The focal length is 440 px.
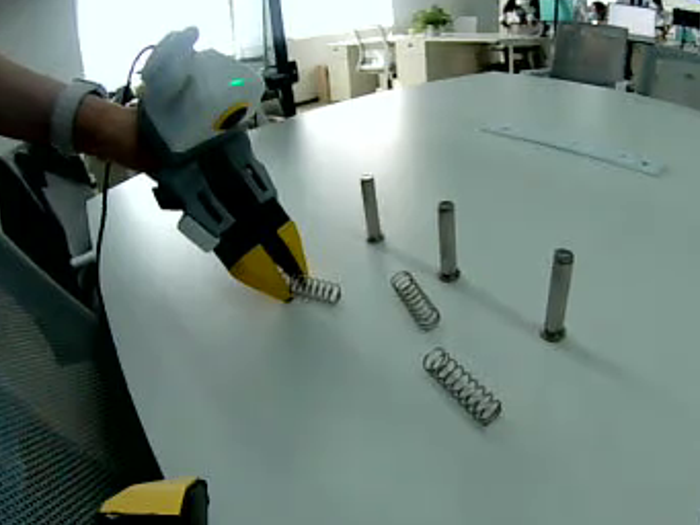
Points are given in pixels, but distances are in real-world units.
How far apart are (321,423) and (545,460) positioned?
4.58 inches

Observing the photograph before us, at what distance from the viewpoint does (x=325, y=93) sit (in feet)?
15.715

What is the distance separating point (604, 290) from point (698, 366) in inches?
3.63

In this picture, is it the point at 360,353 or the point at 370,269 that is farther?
the point at 370,269

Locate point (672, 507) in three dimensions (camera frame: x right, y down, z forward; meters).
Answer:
(0.138, 0.111, 0.131)

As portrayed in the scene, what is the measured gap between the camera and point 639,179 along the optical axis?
0.425m

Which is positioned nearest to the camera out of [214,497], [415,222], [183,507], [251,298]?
[183,507]

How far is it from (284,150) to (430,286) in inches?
17.71

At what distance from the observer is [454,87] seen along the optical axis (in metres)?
0.993

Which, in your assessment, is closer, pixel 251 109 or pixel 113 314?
pixel 251 109

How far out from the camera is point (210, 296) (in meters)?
0.346

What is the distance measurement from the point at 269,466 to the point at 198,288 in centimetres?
19.9

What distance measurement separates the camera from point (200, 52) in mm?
240

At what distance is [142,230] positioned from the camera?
50.4 cm

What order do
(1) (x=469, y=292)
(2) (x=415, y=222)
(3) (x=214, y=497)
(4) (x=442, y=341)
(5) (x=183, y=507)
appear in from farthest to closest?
(2) (x=415, y=222) > (1) (x=469, y=292) > (4) (x=442, y=341) > (3) (x=214, y=497) > (5) (x=183, y=507)

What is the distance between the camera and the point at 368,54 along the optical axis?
4.388 meters

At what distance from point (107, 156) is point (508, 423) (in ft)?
1.043

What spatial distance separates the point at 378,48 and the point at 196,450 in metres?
4.778

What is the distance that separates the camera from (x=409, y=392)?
22.9 centimetres

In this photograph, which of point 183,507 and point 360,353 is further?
point 360,353

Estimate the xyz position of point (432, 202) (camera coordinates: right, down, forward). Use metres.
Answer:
(0.081, -0.061, 0.429)

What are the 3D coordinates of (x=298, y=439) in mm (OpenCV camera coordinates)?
(-30, 92, 214)

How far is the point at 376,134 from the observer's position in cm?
68.2
